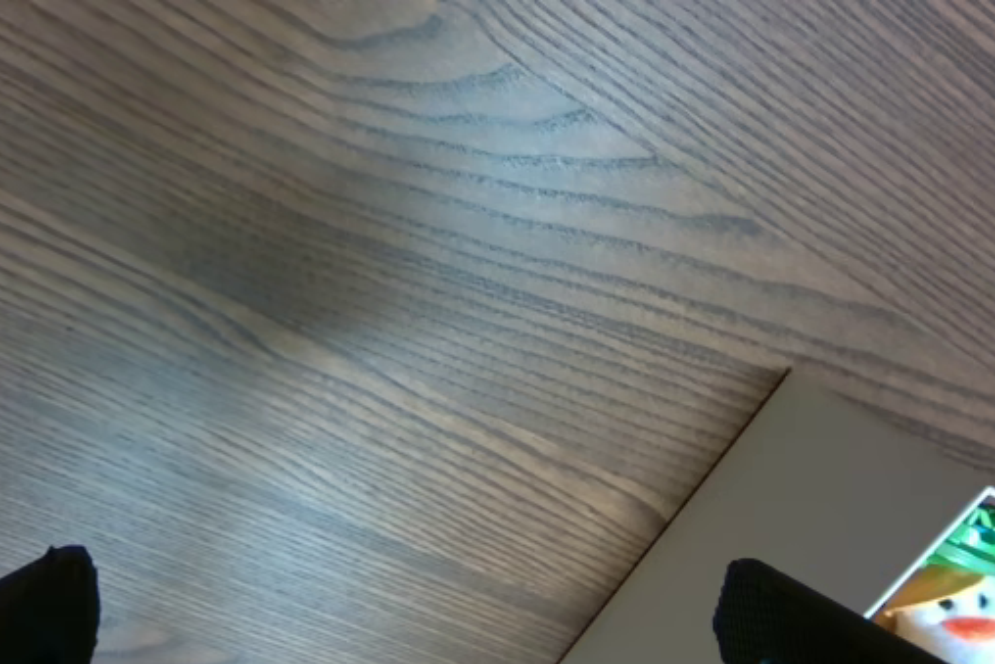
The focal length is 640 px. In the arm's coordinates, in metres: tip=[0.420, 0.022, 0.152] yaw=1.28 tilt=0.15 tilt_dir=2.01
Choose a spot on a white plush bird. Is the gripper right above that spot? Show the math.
White plush bird: pixel (960, 616)
Where the gripper would land: (363, 299)
Gap right in the image ~ 0.259 m
Gap up in the image ~ -0.136 m
Image right, in the arm's axes = (cos(yaw), sin(yaw)) = (cos(1.28), sin(1.28)) = (0.287, 0.958)
Image up, in the arm's axes = (-sin(yaw), cos(yaw)) = (-0.958, 0.287)
Move = gap right * image right + gap up * image up = 0.259 * (0.287, 0.958) + (-0.136) * (-0.958, 0.287) = (0.205, 0.209) m
Target = tip + move = (0.420, 0.022) + (0.205, 0.209) = (0.625, 0.231) m
Length of the move = sqrt(0.205**2 + 0.209**2) = 0.293 m
Lined up (within 0.02 m)? 0.293 >= 0.02, so no
